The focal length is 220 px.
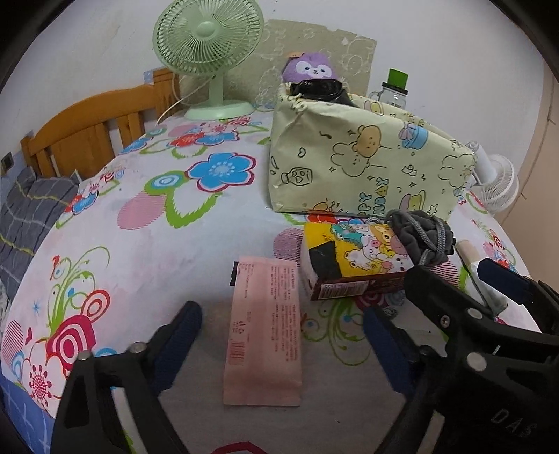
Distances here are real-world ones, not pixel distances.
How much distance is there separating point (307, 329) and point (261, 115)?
1.581ft

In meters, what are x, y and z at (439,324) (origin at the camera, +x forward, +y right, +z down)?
(0.065, 0.064, 0.033)

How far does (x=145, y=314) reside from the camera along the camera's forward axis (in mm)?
112

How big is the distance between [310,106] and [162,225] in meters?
0.149

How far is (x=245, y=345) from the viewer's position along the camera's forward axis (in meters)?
0.101

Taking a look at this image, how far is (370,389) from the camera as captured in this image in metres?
0.094

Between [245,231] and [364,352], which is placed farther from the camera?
[245,231]

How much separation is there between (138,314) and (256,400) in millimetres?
90

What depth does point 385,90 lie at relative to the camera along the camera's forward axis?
39.8 cm

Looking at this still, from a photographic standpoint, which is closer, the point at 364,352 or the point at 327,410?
the point at 327,410

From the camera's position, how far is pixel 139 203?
0.184 m

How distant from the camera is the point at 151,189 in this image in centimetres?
20.2

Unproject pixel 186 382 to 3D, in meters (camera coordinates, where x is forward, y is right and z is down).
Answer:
(0.090, -0.051, 0.074)

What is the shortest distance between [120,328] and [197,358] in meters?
0.058

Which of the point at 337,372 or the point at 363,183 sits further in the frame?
the point at 363,183

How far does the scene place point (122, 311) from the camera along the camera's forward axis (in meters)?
0.109

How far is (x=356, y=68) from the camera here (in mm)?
445
